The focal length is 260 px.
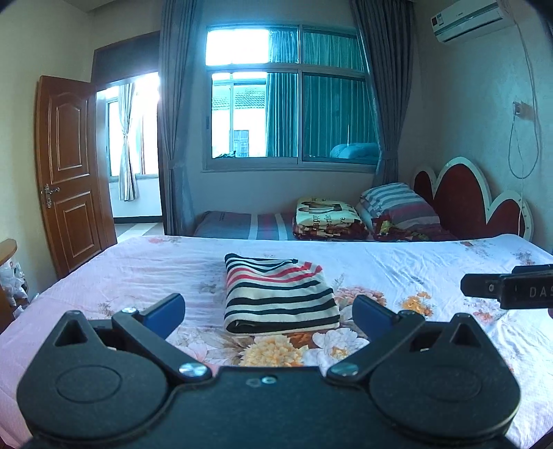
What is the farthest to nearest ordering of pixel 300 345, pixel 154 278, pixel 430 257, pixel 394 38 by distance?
pixel 394 38 → pixel 430 257 → pixel 154 278 → pixel 300 345

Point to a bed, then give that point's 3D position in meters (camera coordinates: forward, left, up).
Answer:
[397,266], at (0.696, -0.381, -0.096)

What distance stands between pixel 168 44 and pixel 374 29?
185.8 centimetres

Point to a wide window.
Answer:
(286, 100)

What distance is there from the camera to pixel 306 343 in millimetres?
376

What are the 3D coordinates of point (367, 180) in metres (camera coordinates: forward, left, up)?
(2.227, -0.906, 0.497)

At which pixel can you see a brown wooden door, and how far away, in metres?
[69, 169], 1.657 metres

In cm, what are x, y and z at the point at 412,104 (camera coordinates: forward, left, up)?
(195.0, -136.2, 123.9)

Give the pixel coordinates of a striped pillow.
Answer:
(397,204)

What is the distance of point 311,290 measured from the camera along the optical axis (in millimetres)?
468

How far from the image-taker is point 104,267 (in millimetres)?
630

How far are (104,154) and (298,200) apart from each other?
2.04 meters

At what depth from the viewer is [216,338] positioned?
431mm

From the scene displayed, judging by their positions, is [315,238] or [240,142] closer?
[315,238]

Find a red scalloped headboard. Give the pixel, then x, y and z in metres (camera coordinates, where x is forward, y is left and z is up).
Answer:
[463,200], at (1.471, -1.419, 0.245)

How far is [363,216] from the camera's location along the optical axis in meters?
1.98

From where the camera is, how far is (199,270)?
67.0cm

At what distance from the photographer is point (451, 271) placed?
65.1cm

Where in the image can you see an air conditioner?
(470,19)

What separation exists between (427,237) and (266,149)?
5.231 feet

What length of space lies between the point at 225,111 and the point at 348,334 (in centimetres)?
225.6

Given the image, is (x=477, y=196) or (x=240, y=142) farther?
(x=240, y=142)

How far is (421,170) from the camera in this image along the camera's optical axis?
2.03 metres
